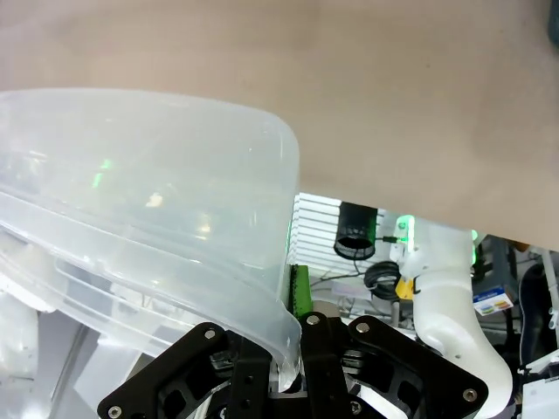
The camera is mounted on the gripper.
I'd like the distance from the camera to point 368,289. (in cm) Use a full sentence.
Relative to the camera, point 368,289 sits at a depth of 87.2 cm.
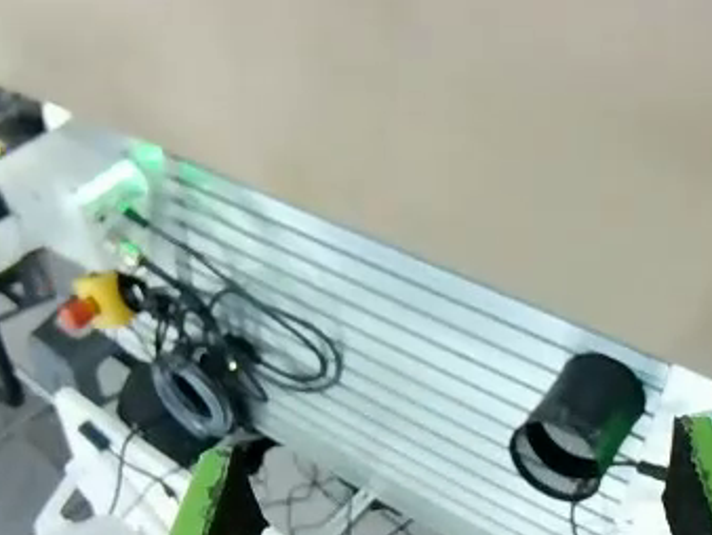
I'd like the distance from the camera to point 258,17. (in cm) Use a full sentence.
Relative to the camera, point 258,17 sits at a depth of 47.1 cm.
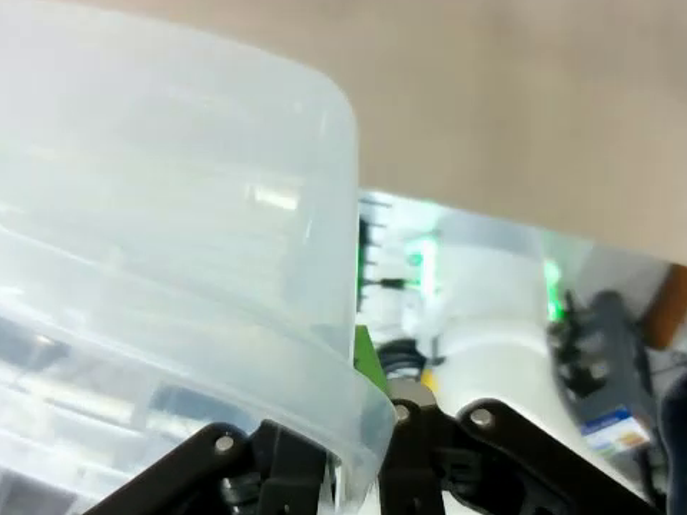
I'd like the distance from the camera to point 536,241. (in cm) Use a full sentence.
Relative to the camera, point 536,241 sits at a depth of 53.9 cm.
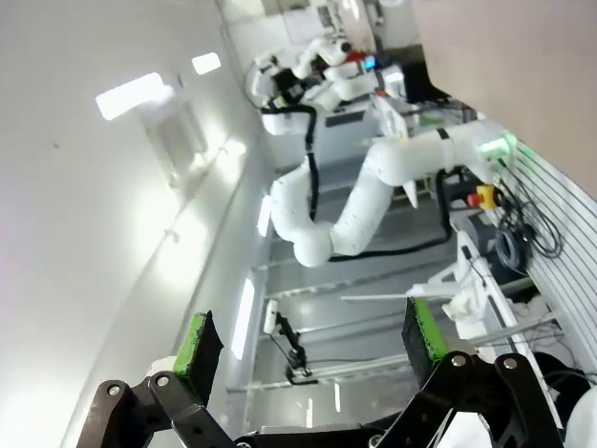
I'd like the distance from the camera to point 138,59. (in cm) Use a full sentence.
Relative to the camera, point 138,59 sits at a depth of 317.6 cm.
